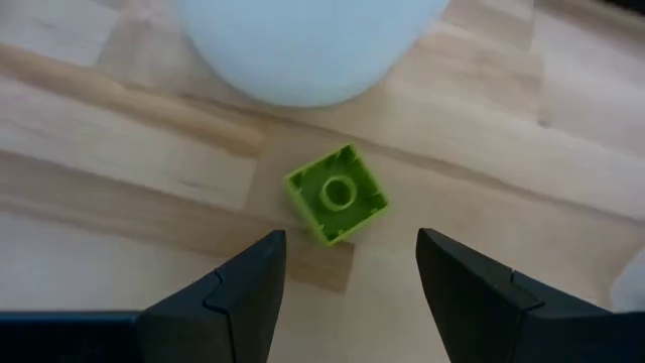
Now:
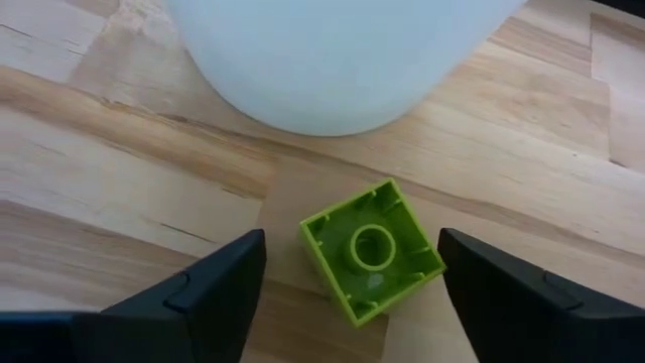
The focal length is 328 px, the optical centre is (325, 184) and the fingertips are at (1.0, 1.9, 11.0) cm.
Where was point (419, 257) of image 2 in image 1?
[373, 199]
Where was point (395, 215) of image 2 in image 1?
[354, 169]
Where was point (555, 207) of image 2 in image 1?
[490, 161]
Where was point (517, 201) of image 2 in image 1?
[459, 157]
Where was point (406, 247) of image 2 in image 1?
[363, 192]
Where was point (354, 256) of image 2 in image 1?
[326, 199]
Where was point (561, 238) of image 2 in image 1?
[494, 186]
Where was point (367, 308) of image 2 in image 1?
[336, 235]
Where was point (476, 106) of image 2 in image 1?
[428, 79]
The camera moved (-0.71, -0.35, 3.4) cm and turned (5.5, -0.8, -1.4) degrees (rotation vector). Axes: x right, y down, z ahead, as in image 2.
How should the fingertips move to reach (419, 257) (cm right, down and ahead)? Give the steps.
In image 1: (373, 199)
Lens distortion: small
Corrected for the turn = (373, 199) rotated by (-5.5, 0.8, 1.4) degrees = (377, 232)
Parallax in x = 377 - 419 = -42 px
Pixels from centre = 377 - 325 = 52 px
Depth = (focal length * move right - pixels from centre * move ahead) / parallax = (328 * (-0.71) - 52 * 3.4) / (-42) = (-232.88 - 176.8) / (-42) = -409.68 / (-42) = 9.8 cm
Right of the camera = (x - centre x) * depth / focal length = (419 - 325) * 9.8 / 328 = 2.8 cm
Down from the camera = (y - centre y) * depth / focal length = (257 - 184) * 9.8 / 328 = 2.2 cm
Offset = (right, down, depth) - fingertips = (2.8, 2.2, 9.8) - (1.0, 1.9, 11.0) = (1.8, 0.3, -1.2) cm
Is that point where the fingertips would close? yes
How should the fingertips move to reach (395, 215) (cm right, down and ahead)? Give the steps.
In image 1: (354, 169)
Lens distortion: small
Corrected for the turn = (354, 169) rotated by (-5.5, 0.8, 1.4) degrees = (359, 201)
Parallax in x = 359 - 395 = -36 px
Pixels from centre = 359 - 325 = 34 px
Depth = (focal length * move right - pixels from centre * move ahead) / parallax = (328 * (-0.71) - 34 * 3.4) / (-36) = (-232.88 - 115.6) / (-36) = -348.48 / (-36) = 9.7 cm
Right of the camera = (x - centre x) * depth / focal length = (395 - 325) * 9.7 / 328 = 2.1 cm
Down from the camera = (y - centre y) * depth / focal length = (215 - 184) * 9.7 / 328 = 0.9 cm
Offset = (right, down, depth) - fingertips = (2.1, 0.9, 9.7) - (1.0, 1.9, 11.0) = (1.1, -1.0, -1.3) cm
Is that point where the fingertips would close? maybe
